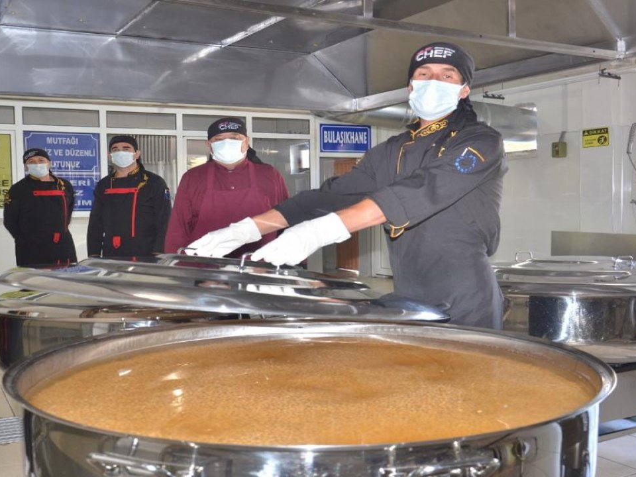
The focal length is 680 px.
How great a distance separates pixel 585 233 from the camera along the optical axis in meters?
7.45

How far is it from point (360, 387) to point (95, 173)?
309 inches

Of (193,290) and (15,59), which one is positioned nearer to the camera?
(193,290)

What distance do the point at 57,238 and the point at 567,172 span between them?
5.47 m

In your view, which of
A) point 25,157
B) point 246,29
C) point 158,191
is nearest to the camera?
point 246,29

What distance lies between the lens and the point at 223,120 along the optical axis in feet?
10.8

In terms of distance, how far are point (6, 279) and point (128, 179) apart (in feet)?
9.71

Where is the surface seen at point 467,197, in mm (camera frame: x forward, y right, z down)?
(1833, 398, -109)

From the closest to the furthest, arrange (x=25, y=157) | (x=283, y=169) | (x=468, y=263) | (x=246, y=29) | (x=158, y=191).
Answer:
1. (x=468, y=263)
2. (x=246, y=29)
3. (x=158, y=191)
4. (x=25, y=157)
5. (x=283, y=169)

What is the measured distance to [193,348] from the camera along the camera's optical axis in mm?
1485

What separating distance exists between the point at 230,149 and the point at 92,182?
573cm

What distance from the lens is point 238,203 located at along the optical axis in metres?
3.28

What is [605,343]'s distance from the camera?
2.66 metres

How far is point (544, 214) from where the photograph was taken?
26.1 feet

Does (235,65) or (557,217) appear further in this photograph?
(557,217)

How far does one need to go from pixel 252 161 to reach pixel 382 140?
676cm

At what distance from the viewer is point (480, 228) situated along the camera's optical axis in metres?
1.84

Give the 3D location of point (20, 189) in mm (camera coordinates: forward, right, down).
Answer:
(4941, -2171, -355)

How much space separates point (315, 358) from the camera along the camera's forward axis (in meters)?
1.43

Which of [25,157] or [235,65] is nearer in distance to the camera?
[235,65]

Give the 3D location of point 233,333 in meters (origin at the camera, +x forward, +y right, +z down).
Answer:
(1.54, -0.19, 0.21)

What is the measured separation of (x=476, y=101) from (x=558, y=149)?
3.66 ft

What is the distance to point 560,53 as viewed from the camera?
9.23 ft
